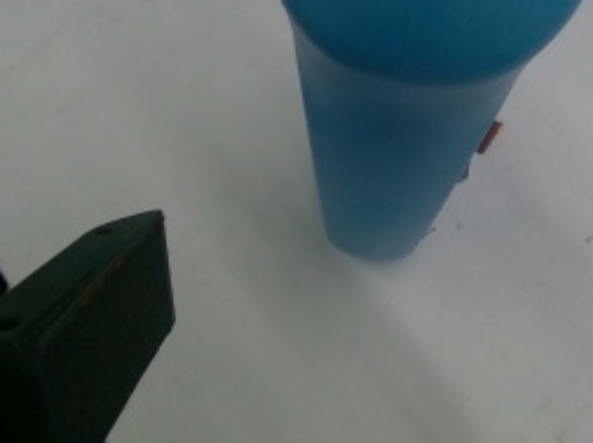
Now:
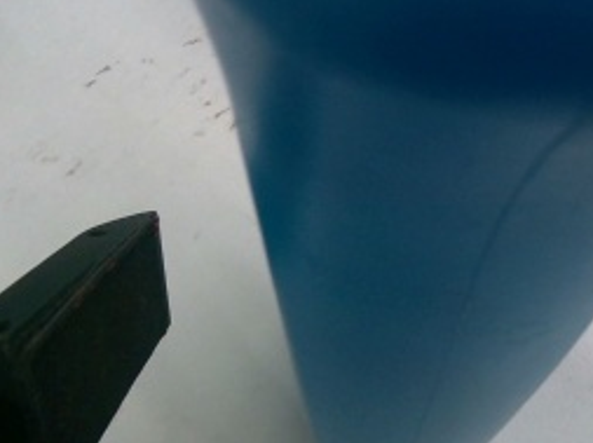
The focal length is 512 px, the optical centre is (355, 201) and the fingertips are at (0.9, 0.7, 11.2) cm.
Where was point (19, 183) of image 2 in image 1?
[106, 2]
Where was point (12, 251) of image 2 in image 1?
[106, 61]
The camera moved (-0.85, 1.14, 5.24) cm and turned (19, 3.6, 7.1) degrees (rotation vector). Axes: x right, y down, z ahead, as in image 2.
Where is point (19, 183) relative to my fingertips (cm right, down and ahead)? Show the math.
Match in image 1: (106, 2)
Lens distortion: small
With the camera's turn undone = (106, 2) rotated by (-19, -3.6, -7.1) degrees = (69, 210)
Disparity in x = 69 - 19 = 50 px
Pixels from centre = 69 - 355 = -286 px
Depth = (focal length * move right - pixels from centre * move ahead) / disparity = (512 * (-0.85) - (-286) * 5.24) / 50 = (-435.2 - (-1498.64)) / 50 = 1063.44 / 50 = 21.3 cm
Right of the camera ~ -14.2 cm
Down from the camera ~ -0.7 cm
Offset = (right, down, depth) - fingertips = (-14.2, -0.7, 21.3) - (0.9, 0.7, 11.2) = (-15.1, -1.4, 10.1) cm
Between the fingers? no
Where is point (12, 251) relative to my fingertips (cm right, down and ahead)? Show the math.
Match in image 1: (106, 61)
Lens distortion: small
With the camera's turn undone = (106, 61) rotated by (-19, -3.6, -7.1) degrees = (66, 266)
Disparity in x = 66 - 12 = 54 px
Pixels from centre = 66 - 355 = -289 px
Depth = (focal length * move right - pixels from centre * move ahead) / disparity = (512 * (-0.85) - (-289) * 5.24) / 54 = (-435.2 - (-1514.36)) / 54 = 1079.16 / 54 = 20.0 cm
Right of the camera = (x - centre x) * depth / focal length = (12 - 355) * 20.0 / 512 = -13.4 cm
Down from the camera = (y - centre y) * depth / focal length = (251 - 201) * 20.0 / 512 = 2.0 cm
Offset = (right, down, depth) - fingertips = (-13.4, 2.0, 20.0) - (0.9, 0.7, 11.2) = (-14.3, 1.3, 8.8) cm
Between the fingers? no
